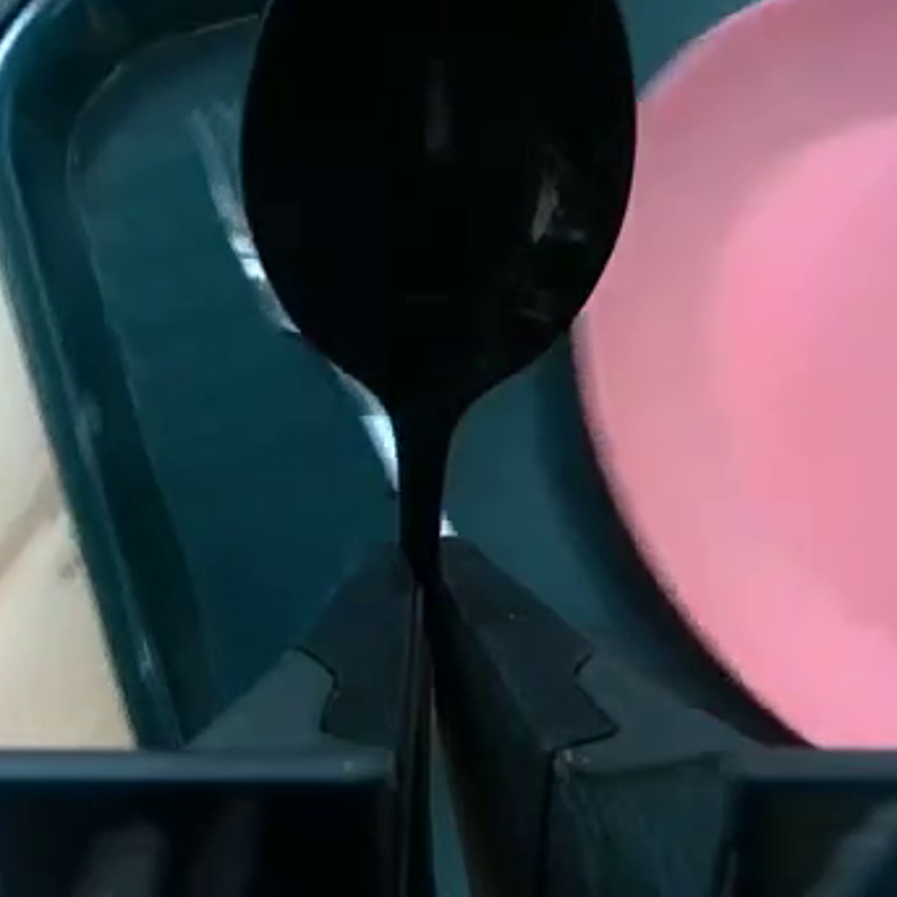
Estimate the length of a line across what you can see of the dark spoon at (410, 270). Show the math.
Actual span ≈ 3.7 cm
Edges: (262, 270), (602, 270)
Span in pixels = 602 - 262 = 340 px
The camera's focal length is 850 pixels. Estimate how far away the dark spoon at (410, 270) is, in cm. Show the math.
Depth = focal length * actual span / span in pixels = 850 * 3.7 / 340 = 9.2 cm
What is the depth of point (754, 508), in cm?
22.3
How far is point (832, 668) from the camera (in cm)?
21.0
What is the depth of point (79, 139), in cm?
24.9
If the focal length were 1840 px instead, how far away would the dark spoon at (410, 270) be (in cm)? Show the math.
Depth = focal length * actual span / span in pixels = 1840 * 3.7 / 340 = 20.0 cm
